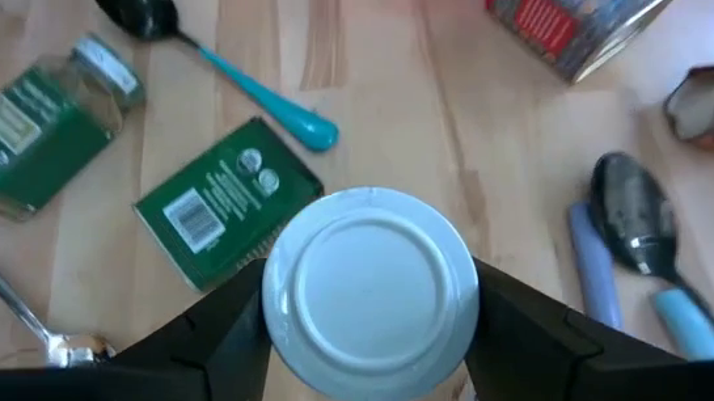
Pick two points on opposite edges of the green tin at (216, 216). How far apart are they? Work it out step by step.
True span ≈ 7.8 cm
Endpoints: (168, 252), (297, 157)
Span in pixels = √((297 − 168)² + (252 − 157)²) = 160 px
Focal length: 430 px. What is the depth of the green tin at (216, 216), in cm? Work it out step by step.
Distance from the camera = focal length × true span ÷ span in pixels = 430 × 7.8 ÷ 160 = 21.0 cm
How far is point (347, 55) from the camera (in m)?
0.277
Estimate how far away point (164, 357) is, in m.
0.060
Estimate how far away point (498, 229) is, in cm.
23.5
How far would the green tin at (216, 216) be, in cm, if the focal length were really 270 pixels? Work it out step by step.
Distance from the camera = focal length × true span ÷ span in pixels = 270 × 7.8 ÷ 160 = 13.2 cm
